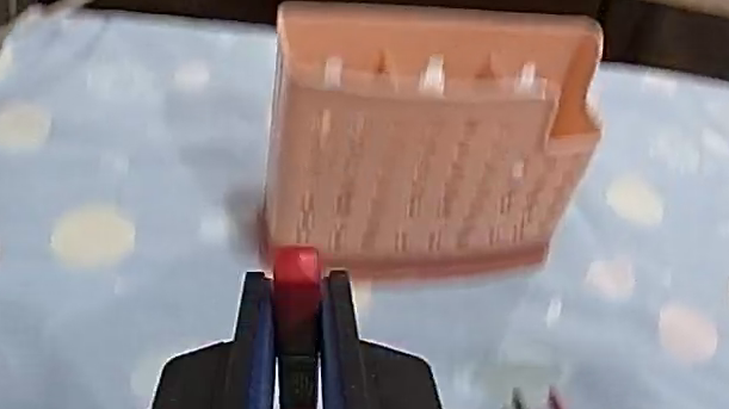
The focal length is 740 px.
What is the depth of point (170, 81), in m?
0.56
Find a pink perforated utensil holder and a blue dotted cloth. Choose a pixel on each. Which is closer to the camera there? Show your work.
Pink perforated utensil holder: pixel (430, 142), depth ≈ 36.4 cm
Blue dotted cloth: pixel (709, 287), depth ≈ 43.9 cm
Depths: 36.4 < 43.9
Answer: pink perforated utensil holder
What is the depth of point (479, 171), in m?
0.38
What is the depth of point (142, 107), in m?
0.53
